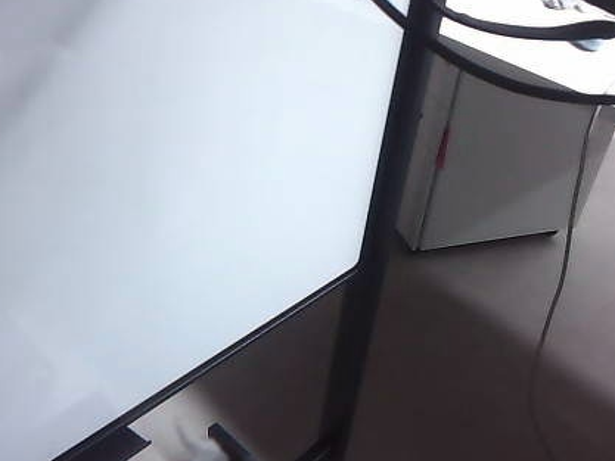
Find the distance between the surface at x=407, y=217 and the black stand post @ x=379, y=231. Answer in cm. That's roughly 119.0 centimeters.
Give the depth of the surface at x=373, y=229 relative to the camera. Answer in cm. Roughly 74.1 centimeters.
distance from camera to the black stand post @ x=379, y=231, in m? I'd say 0.744 meters.
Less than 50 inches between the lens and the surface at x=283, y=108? Yes
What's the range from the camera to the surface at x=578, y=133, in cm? About 177.5 centimeters.
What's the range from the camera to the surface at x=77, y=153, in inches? I'd say 16.1 inches.
